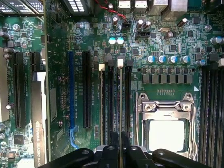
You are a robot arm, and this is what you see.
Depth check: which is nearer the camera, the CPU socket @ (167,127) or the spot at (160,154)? spot at (160,154)
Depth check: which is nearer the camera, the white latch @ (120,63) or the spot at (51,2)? spot at (51,2)
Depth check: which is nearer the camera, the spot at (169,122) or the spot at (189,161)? spot at (189,161)
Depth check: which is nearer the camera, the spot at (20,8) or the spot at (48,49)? spot at (48,49)
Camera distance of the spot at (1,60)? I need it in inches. 6.8
